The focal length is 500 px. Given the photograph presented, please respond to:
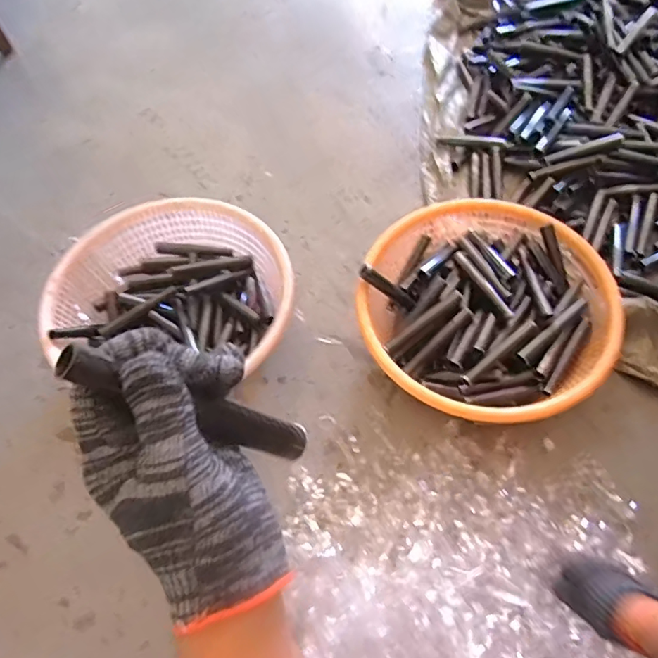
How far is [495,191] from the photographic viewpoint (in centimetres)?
105.9

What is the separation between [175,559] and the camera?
0.217 m

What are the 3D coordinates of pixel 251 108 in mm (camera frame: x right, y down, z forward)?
(-181, -514, 1227)

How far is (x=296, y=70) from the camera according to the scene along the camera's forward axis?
4.261ft

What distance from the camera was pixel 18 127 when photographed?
3.998 feet

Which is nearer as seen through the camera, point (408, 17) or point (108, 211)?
point (108, 211)

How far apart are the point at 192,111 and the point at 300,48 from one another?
13.49 inches

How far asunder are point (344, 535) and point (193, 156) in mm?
876

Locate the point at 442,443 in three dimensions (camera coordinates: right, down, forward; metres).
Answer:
(0.180, 0.183, 0.789)

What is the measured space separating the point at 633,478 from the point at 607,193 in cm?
55.0

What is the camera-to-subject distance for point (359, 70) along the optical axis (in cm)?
129.5

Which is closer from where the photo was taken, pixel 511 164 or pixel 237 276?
pixel 237 276

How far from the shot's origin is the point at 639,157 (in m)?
0.994

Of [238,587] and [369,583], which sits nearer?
[238,587]

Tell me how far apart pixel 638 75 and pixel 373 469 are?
99.1 cm

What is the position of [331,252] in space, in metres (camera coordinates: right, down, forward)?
(0.006, -0.148, 1.014)

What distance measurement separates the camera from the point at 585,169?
99.8 cm

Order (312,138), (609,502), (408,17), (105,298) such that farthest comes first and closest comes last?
(408,17) → (312,138) → (105,298) → (609,502)

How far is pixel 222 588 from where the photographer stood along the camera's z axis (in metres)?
0.217

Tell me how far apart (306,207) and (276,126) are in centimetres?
25.4

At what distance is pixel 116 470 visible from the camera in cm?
22.8

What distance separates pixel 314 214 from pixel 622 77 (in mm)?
712

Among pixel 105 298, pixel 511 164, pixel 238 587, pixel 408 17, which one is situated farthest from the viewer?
pixel 408 17
